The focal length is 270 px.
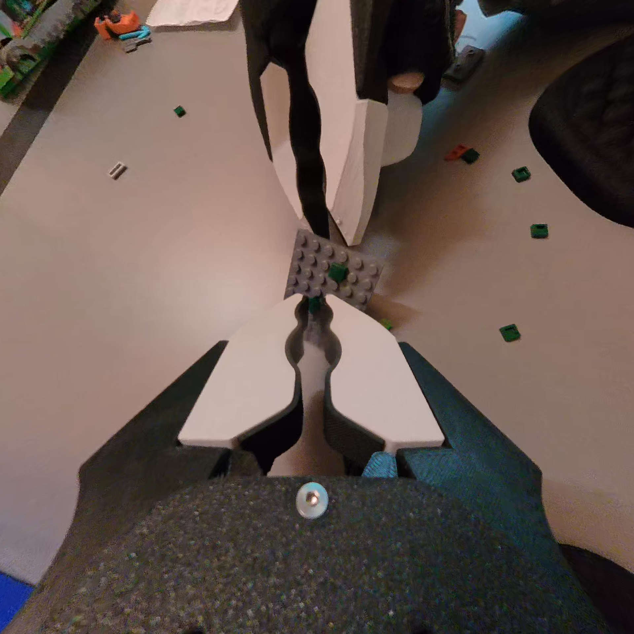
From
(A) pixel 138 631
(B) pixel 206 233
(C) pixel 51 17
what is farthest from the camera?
(C) pixel 51 17

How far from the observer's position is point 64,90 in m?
0.279

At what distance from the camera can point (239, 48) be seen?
0.253m

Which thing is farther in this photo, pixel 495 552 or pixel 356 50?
pixel 356 50

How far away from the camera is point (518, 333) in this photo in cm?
14.9

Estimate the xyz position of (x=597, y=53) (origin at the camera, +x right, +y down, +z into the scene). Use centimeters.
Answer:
(17.9, -16.9, 17.0)

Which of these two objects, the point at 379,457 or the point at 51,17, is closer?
the point at 379,457

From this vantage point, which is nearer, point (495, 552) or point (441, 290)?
point (495, 552)

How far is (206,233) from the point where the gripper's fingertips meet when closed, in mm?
117

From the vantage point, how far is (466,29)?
21.5 centimetres

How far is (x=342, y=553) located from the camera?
1.69 inches

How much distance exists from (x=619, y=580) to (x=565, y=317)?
0.117m

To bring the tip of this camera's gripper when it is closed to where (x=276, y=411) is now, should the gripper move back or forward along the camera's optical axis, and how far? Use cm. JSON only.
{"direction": "back", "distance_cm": 7.4}

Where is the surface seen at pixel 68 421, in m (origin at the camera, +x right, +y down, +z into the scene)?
(-0.170, 0.071, 0.182)

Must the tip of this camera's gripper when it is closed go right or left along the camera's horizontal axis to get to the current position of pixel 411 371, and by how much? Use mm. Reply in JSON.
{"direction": "right", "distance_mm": 31}

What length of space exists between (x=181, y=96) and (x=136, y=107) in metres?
0.047

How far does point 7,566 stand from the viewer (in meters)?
0.162

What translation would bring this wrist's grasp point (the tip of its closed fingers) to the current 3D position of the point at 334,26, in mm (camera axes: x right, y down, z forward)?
(7, -95, -48)

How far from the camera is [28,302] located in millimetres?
214

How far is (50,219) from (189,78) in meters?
0.182

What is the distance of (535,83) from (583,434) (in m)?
0.236

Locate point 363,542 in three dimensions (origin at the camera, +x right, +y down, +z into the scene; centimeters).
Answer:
(0.8, 3.7, 4.4)

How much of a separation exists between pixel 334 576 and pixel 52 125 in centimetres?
42.1

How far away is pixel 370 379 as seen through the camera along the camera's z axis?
8.0 centimetres

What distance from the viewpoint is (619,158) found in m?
0.150

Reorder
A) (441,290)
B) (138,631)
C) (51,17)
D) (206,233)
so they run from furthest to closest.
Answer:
(51,17) → (206,233) → (441,290) → (138,631)

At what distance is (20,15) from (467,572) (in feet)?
1.730
